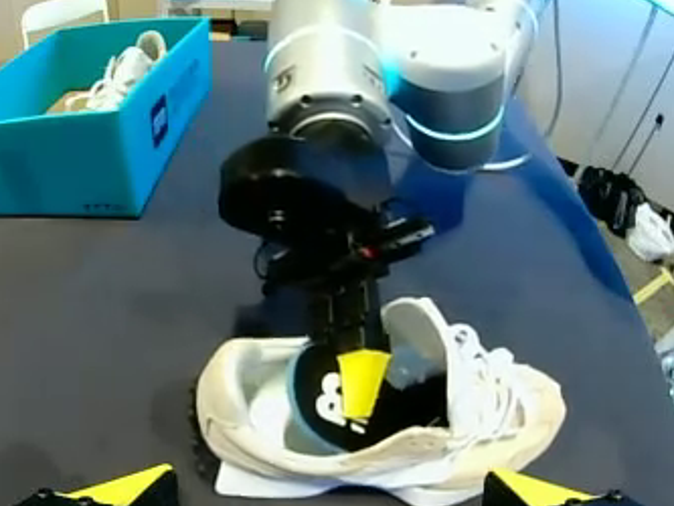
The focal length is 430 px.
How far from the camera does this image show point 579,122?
82.25 inches

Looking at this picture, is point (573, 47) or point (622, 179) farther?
point (622, 179)

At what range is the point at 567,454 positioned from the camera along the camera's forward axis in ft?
1.054

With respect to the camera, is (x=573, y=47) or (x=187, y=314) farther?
(x=573, y=47)

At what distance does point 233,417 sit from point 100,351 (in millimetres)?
191

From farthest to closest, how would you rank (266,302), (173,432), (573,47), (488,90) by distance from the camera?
(573,47) > (266,302) > (488,90) > (173,432)

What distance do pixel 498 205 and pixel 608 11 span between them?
1.991m

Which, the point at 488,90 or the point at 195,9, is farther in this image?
the point at 195,9

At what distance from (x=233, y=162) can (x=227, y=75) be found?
0.623 metres

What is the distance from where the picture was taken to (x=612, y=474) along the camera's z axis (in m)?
0.308

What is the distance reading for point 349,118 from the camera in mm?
284

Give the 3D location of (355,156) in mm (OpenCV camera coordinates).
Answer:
(11, -61, 265)

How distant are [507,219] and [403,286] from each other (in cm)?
21.6

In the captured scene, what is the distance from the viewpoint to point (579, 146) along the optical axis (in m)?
2.186

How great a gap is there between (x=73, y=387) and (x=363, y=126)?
312mm

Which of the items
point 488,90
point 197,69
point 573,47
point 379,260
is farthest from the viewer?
point 573,47

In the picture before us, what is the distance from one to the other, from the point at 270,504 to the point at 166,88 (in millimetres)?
476

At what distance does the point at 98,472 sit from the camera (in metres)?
0.257

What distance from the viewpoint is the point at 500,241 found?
0.518 metres

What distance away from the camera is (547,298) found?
0.460 m

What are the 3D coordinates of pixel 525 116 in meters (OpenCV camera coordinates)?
(0.412, -0.314, 0.854)

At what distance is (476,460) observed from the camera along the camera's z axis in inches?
10.23

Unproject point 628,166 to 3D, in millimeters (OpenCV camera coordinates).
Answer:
(1772, -592, 2155)
